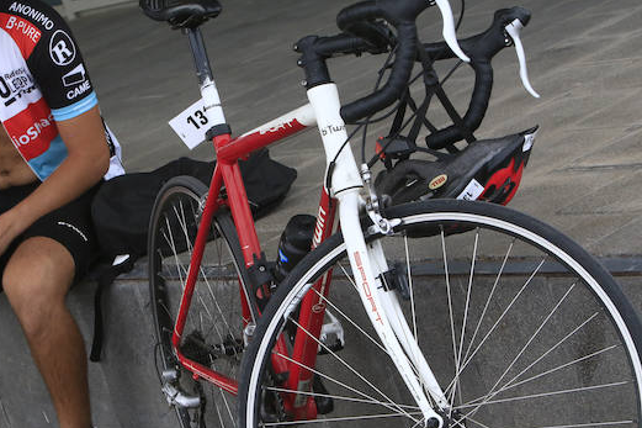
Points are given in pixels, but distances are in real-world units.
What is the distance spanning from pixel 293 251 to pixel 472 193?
0.52m

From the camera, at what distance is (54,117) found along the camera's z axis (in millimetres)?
4079

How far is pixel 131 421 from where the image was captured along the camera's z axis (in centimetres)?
441

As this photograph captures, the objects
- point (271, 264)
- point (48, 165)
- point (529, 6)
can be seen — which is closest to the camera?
point (271, 264)

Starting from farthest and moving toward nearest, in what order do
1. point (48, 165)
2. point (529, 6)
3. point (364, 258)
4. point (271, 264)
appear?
point (529, 6), point (48, 165), point (271, 264), point (364, 258)

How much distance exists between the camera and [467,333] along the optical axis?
131 inches

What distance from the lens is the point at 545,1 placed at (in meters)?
6.36

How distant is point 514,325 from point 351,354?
54 centimetres

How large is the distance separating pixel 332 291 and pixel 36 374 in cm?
151

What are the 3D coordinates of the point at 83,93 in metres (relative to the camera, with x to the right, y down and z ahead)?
(-0.68, -0.34, 4.03)

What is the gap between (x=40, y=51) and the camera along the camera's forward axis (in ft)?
13.1

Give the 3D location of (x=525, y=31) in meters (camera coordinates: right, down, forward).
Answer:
(0.84, -0.75, 5.95)

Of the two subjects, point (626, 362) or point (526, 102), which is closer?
point (626, 362)

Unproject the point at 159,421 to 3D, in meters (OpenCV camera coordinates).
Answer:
(-0.49, 0.63, 4.31)

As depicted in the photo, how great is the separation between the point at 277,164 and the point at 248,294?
1200mm

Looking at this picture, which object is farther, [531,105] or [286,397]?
[531,105]

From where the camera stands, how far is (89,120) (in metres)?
4.05

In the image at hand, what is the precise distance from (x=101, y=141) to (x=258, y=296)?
109 cm

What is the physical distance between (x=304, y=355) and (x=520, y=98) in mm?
1963

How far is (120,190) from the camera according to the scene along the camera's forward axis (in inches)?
163

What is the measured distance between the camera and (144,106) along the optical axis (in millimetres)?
6737

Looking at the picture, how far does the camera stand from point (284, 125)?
301cm

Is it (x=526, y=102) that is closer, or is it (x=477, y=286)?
(x=477, y=286)
